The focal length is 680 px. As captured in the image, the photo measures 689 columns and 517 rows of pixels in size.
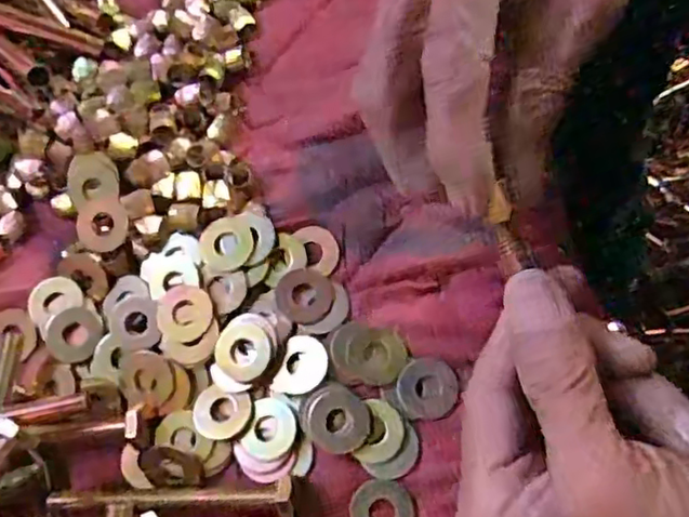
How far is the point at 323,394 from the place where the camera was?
27.6 centimetres

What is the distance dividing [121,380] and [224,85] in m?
0.149

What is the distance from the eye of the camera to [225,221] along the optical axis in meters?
0.305

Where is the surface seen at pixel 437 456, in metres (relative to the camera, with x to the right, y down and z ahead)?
(0.037, 0.078, 0.269)

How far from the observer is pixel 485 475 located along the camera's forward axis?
0.210 m

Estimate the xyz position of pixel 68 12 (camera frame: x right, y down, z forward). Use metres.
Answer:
(-0.141, -0.126, 0.349)

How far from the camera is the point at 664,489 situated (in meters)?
0.177

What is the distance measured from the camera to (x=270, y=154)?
1.068 feet

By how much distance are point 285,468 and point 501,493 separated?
10.0 cm

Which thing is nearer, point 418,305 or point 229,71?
point 418,305

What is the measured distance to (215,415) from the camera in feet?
0.928

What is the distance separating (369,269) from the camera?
299 millimetres

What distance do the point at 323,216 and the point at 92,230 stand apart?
10.6 cm

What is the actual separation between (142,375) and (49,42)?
0.179 m

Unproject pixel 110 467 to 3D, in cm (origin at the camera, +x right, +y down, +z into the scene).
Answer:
(-9.9, 8.8, 28.9)

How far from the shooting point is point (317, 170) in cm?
32.0

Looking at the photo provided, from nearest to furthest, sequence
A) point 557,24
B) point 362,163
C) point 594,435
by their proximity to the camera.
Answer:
point 594,435
point 557,24
point 362,163

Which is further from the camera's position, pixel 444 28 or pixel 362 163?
pixel 362 163

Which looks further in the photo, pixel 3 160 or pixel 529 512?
pixel 3 160

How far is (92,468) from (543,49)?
0.789ft

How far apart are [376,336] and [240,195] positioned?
0.300 feet

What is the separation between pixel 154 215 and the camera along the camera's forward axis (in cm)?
30.6

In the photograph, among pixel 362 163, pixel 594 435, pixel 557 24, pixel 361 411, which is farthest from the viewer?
pixel 362 163
